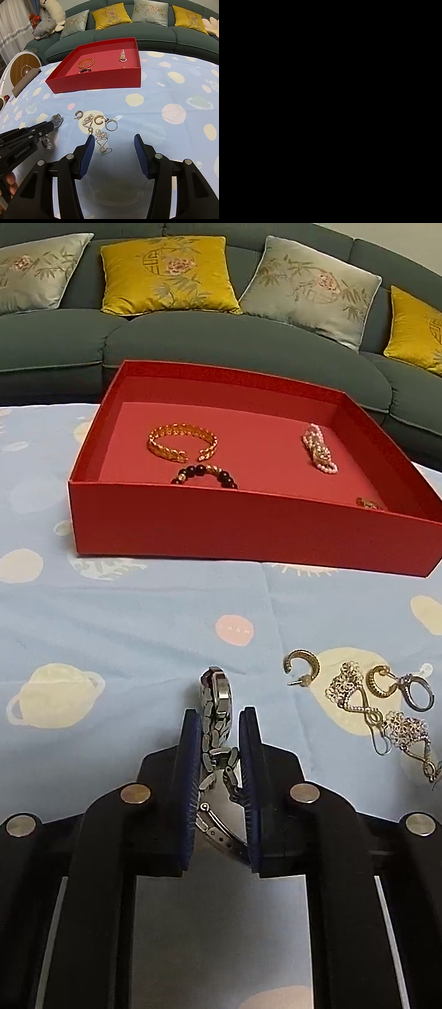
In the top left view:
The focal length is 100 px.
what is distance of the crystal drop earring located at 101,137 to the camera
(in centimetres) Somewhere near 16 cm.
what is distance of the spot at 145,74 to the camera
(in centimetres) Somewhere near 23 cm.
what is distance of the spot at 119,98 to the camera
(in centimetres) Somewhere near 20 cm.
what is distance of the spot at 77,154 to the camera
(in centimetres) Somewhere near 8 cm.
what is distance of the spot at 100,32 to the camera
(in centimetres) Somewhere near 79 cm.
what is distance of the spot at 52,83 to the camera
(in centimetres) Somewhere near 23 cm.
